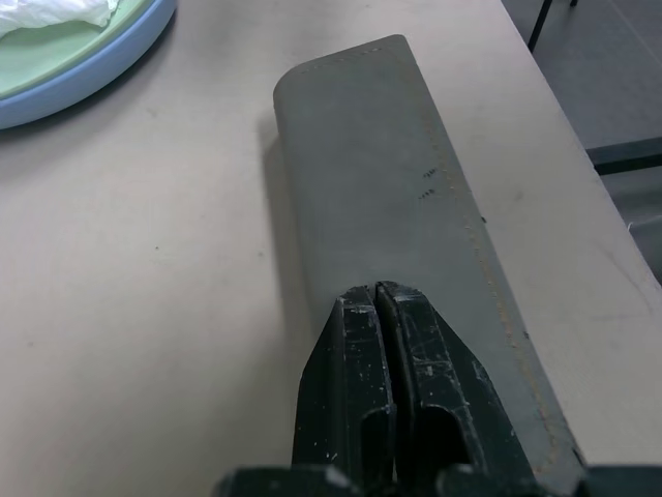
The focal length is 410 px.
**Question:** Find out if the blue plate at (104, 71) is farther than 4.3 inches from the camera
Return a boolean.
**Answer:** true

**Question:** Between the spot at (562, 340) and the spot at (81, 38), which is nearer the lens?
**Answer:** the spot at (562, 340)

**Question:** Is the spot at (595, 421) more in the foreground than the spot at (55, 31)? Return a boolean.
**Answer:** true

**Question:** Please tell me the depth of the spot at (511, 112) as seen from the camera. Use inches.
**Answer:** approximately 6.3 inches

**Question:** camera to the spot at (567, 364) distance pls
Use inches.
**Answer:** approximately 4.7 inches

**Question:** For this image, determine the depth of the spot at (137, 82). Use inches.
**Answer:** approximately 7.6 inches

